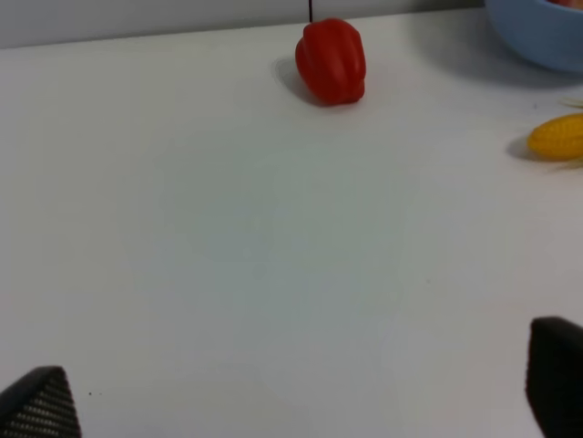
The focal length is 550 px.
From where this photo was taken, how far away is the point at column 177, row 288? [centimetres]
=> Looks like 42.3 cm.
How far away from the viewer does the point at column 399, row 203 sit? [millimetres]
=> Approximately 469 mm.
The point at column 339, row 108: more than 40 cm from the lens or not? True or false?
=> true
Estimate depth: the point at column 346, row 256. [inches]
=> It's roughly 17.1 in from the lens.
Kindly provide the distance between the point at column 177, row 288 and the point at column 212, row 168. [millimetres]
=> Roughly 133 mm in a straight line.
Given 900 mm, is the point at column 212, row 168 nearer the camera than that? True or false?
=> true
